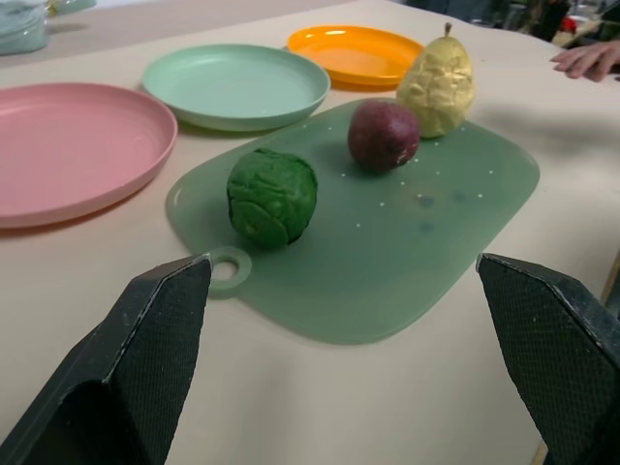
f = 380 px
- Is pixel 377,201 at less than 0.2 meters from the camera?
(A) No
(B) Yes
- (A)
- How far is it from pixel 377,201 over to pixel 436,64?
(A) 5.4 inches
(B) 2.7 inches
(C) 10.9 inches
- (A)
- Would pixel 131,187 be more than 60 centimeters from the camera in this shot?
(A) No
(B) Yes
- (A)
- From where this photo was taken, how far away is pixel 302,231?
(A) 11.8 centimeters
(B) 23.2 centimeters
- (B)
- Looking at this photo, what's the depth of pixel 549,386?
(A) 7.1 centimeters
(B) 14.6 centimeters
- (A)
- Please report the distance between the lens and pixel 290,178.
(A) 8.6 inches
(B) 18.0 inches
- (A)
